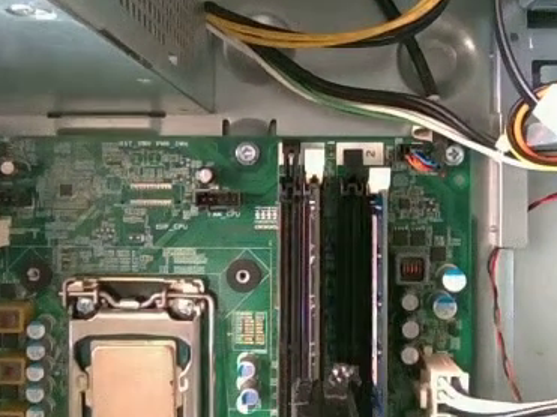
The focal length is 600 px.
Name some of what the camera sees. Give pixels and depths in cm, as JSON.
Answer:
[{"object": "bare processor socket", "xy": [131, 381], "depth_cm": 21.0}]

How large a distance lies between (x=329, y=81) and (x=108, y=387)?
131mm

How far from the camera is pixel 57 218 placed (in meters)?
0.214

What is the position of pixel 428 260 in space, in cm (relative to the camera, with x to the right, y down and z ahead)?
(5.1, 1.8, 20.4)

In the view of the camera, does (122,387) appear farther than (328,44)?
Yes

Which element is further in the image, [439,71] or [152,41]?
[439,71]

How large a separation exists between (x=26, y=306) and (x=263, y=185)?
0.093 meters

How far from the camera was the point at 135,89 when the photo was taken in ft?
0.513

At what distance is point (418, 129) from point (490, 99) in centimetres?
3.2

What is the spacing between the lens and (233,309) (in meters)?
0.212

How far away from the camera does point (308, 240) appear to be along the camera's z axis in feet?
0.615

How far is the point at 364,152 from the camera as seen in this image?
206mm

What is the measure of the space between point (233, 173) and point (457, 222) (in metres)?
0.081

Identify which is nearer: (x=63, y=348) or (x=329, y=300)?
(x=329, y=300)

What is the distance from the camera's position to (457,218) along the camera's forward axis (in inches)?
8.23

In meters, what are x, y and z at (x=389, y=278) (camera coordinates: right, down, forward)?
(0.038, 0.024, 0.203)

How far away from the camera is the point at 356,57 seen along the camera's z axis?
0.214 meters

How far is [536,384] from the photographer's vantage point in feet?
0.736
